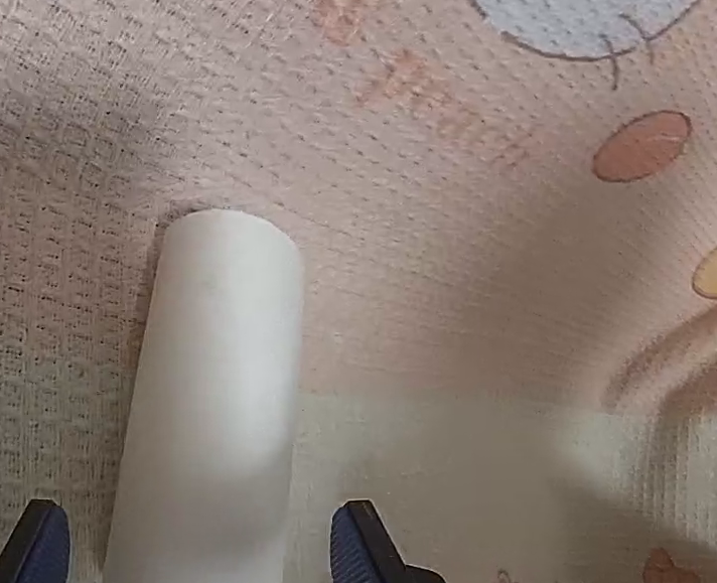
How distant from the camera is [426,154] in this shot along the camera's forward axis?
0.265m

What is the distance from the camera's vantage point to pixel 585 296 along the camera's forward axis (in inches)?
16.06

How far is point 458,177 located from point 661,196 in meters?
0.175

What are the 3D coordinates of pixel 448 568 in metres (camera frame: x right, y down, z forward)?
(0.050, 0.135, 0.286)

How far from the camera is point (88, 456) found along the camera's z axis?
0.144 meters

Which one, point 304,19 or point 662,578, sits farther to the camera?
point 662,578

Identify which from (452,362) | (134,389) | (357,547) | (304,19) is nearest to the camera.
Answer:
(357,547)

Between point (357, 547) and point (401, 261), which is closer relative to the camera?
point (357, 547)

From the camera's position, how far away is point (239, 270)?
0.163 metres

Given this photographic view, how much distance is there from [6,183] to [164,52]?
6.0 centimetres

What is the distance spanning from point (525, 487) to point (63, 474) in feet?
1.092

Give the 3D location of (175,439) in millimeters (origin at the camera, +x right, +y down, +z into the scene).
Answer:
(-42, 35, 138)

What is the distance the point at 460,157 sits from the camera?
277 mm

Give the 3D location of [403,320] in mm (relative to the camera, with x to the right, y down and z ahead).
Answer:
(22, 14, 299)

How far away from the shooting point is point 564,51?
0.828 ft

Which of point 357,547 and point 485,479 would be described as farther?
point 485,479

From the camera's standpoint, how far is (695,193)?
1.240 ft

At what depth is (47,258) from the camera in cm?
15.0

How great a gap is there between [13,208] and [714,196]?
42.5cm

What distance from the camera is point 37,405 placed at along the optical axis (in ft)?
0.447

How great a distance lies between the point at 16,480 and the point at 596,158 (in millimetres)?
310

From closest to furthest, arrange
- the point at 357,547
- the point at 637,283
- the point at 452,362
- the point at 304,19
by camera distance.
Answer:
the point at 357,547
the point at 304,19
the point at 452,362
the point at 637,283

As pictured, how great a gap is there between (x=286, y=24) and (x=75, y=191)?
8.6 cm
